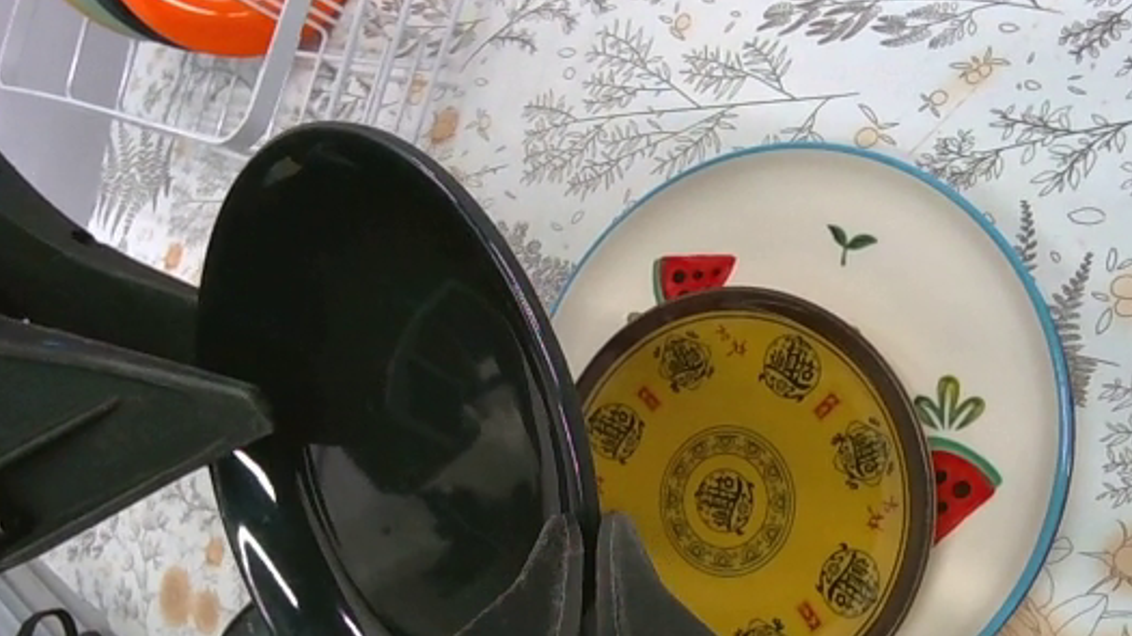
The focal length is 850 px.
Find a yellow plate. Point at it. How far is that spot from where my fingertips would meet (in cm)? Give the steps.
Where the fingertips would meet: pixel (594, 534), depth ≈ 14.9 cm
Yellow plate: pixel (762, 453), depth ≈ 30.6 cm
Forward = object depth − fingertip depth = 30.6 − 14.9 = 15.7 cm
Right of the fingertips ≈ 5.9 cm
Down from the fingertips ≈ -0.9 cm
Distance = √(forward² + right² + down²) = √(15.7² + 5.9² + (-0.9)²) = 16.8 cm
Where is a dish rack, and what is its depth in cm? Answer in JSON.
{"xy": [365, 59], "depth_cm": 49.5}
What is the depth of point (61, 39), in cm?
68.3
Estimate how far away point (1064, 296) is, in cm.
27.3
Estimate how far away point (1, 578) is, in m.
0.734
